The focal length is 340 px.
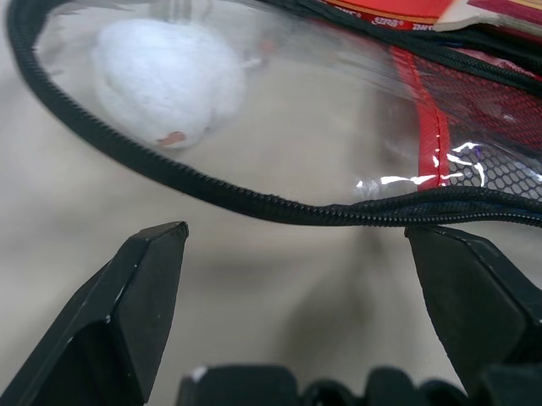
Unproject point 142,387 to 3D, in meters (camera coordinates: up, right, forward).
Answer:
(-0.037, -0.026, 0.066)

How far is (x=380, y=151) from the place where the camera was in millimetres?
136

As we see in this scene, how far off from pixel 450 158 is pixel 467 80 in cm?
7.8

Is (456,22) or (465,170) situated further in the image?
(456,22)

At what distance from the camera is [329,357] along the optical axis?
0.10 m

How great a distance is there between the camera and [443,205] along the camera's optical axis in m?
0.09

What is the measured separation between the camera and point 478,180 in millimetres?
109

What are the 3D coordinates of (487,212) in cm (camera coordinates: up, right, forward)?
(-0.2, 6.1, 9.5)

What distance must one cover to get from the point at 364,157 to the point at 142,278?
0.11 metres

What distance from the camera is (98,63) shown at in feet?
0.38

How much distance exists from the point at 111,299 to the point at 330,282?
0.07 meters

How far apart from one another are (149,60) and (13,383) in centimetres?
10.3

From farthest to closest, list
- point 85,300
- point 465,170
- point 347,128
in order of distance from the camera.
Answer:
point 347,128, point 465,170, point 85,300

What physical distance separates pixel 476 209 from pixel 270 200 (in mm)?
60

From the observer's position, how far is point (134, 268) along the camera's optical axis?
0.07 m

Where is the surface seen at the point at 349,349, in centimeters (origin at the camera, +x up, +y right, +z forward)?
(-4.5, 2.4, 10.3)

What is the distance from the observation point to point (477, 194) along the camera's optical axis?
0.09 m

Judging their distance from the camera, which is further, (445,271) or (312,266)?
(312,266)

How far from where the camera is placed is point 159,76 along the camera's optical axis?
118 mm

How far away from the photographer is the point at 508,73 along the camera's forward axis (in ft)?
0.54

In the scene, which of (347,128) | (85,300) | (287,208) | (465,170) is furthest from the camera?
(347,128)

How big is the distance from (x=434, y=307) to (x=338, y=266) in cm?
3.8
